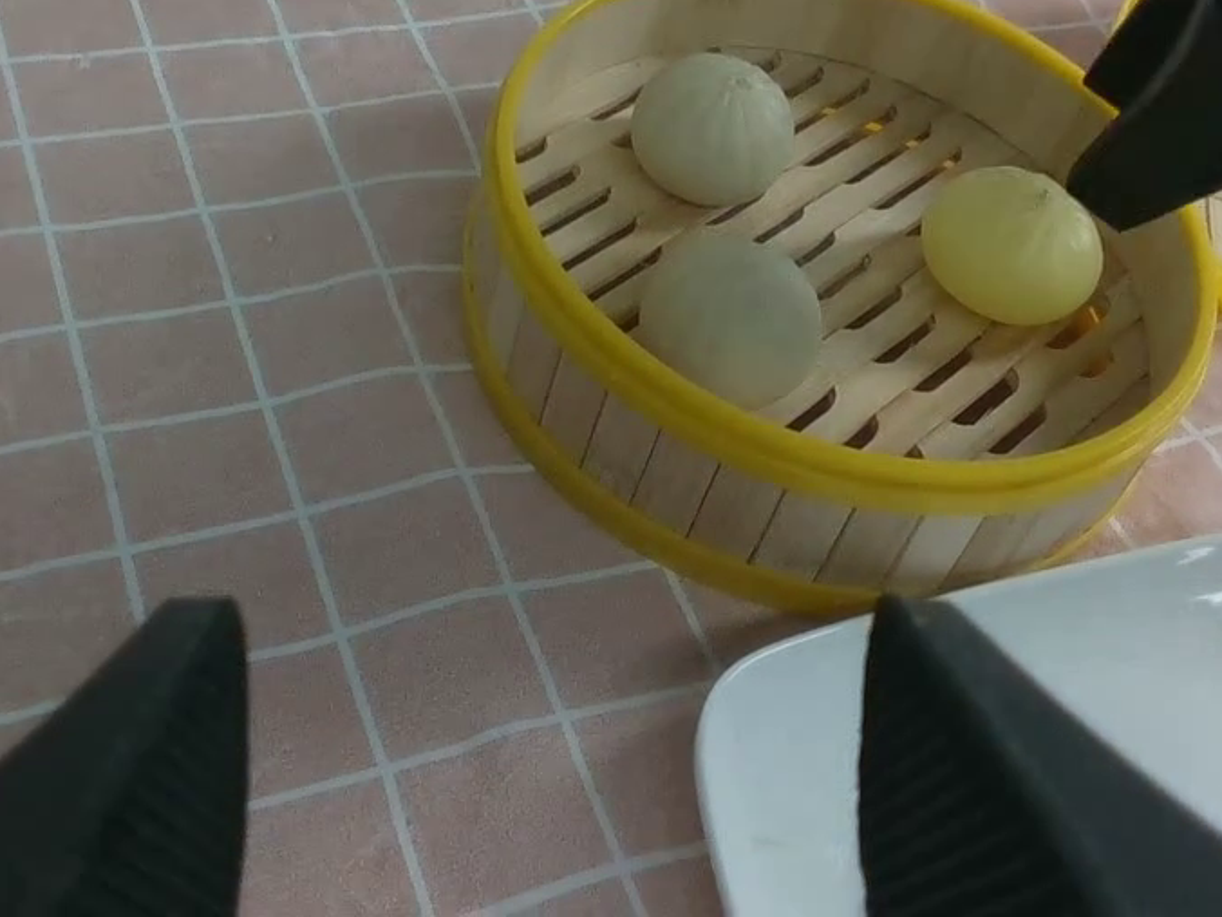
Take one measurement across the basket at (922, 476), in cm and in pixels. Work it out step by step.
Physical size: about 20.3 cm
Edge pixels: (475, 199), (1196, 385)
Size in pixels = sqrt((1196 - 475)^2 + (385 - 199)^2) = 745 px
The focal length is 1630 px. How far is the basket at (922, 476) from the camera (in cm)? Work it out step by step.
Depth = focal length * physical size / size in pixels = 1630 * 20.3 / 745 = 44.4 cm
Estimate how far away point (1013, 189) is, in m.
0.50
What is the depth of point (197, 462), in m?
0.46
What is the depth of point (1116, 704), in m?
0.45
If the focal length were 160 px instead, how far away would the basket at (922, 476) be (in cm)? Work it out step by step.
Depth = focal length * physical size / size in pixels = 160 * 20.3 / 745 = 4.4 cm
